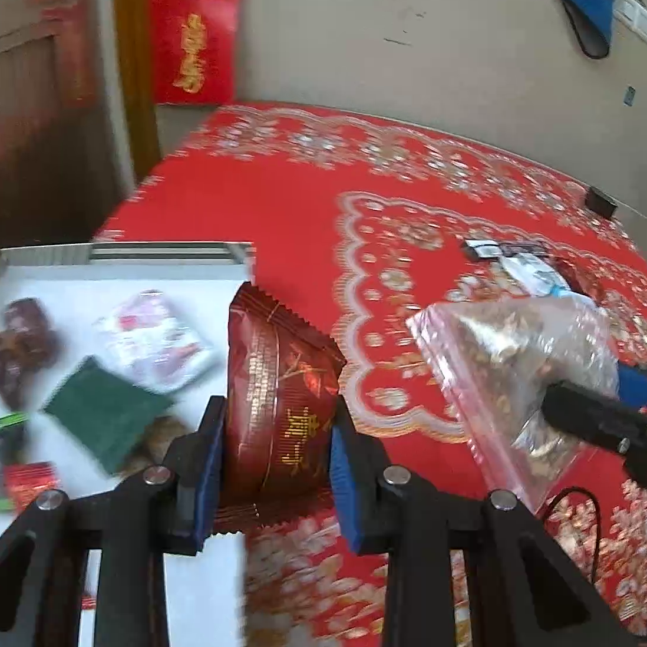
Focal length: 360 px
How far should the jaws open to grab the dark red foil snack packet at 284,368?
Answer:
0.032 m.
